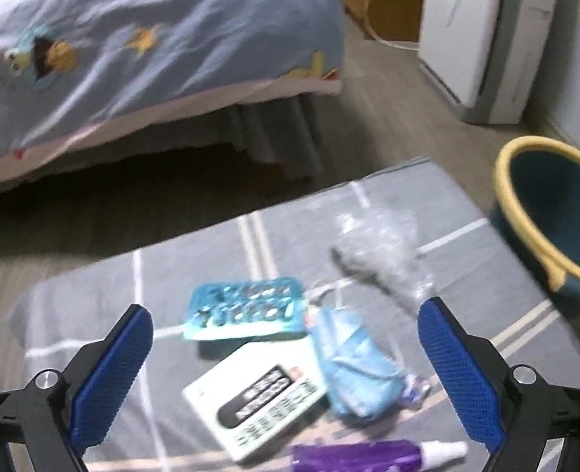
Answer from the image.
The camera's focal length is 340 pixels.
Q1. Which is more close to camera, pixel 41,225 or pixel 90,33?
A1. Pixel 90,33.

Q2. Camera distance of pixel 325,27? (in centimeters) A rough figure will do.
A2. 37 centimetres.

Q3. What is the true 3D distance from pixel 54,138 to pixel 41,225? (in centimeters) A rough figure will do.
A3. 32 centimetres.

Q4. I'm trying to figure out if pixel 346,82 or pixel 296,438 is closer to the camera. Which?
A4. Pixel 296,438.

